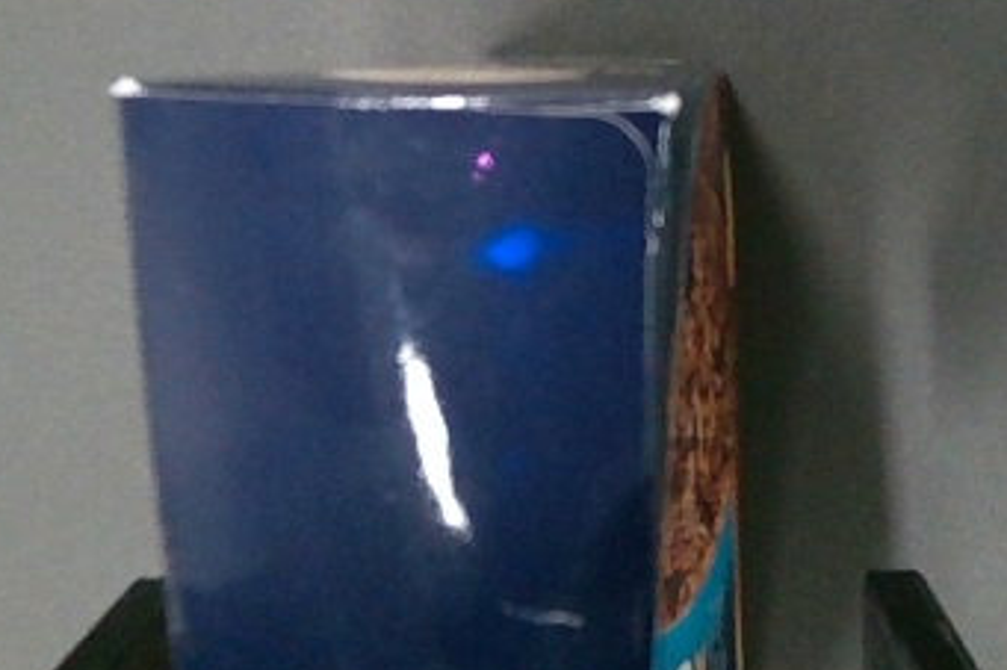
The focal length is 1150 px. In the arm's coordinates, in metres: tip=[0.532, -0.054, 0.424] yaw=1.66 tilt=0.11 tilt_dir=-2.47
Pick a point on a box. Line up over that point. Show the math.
Box: pixel (426, 488)
Spot straight below the gripper: (519, 573)
Gap right in the picture ≈ -0.002 m
Gap up in the picture ≈ 0.029 m
Picture right, in the arm's axes = (cos(yaw), sin(yaw)) = (cos(1.66), sin(1.66)) = (-0.089, 0.996)
Picture up, in the arm's axes = (-sin(yaw), cos(yaw)) = (-0.996, -0.089)
Move = gap right × picture right + gap up × picture up = -0.002 × (-0.089, 0.996) + 0.029 × (-0.996, -0.089) = (-0.029, -0.005) m
New position = tip + move = (0.532, -0.054) + (-0.029, -0.005) = (0.503, -0.059) m
Distance to move = √((-0.029)² + (-0.005)²) = 0.029 m
Already lined up (within 0.02 m)? 0.029 ≥ 0.02, so no
